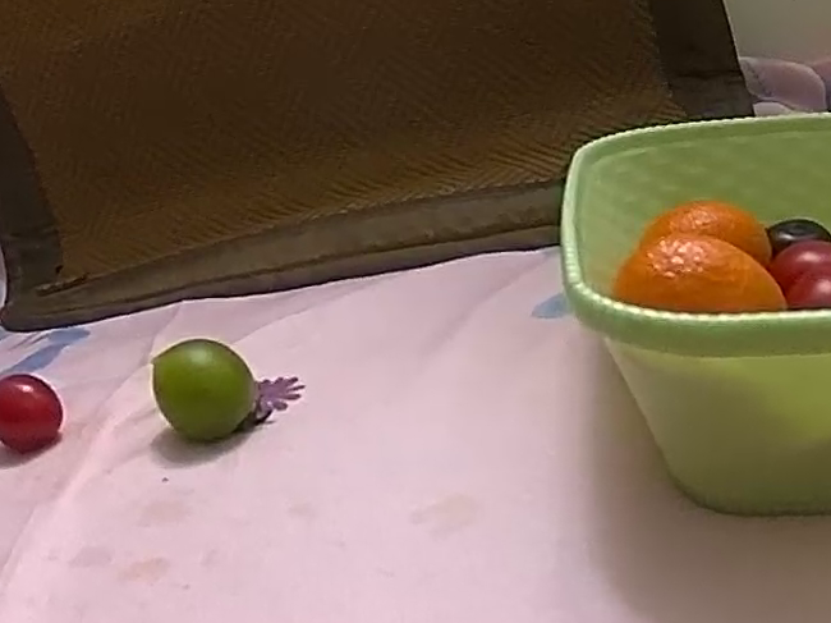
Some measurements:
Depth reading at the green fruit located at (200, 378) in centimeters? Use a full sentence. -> In camera coordinates, the green fruit located at (200, 378) has a depth of 27.3 cm.
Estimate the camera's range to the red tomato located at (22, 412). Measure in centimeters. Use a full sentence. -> The distance from the camera to the red tomato located at (22, 412) comes out to 29.6 cm.
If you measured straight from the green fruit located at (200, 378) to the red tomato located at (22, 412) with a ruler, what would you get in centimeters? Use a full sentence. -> The Euclidean distance from the green fruit located at (200, 378) to the red tomato located at (22, 412) measures 6.9 cm.
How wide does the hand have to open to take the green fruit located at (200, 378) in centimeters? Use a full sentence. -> For the green fruit located at (200, 378), the width is 2.9 cm.
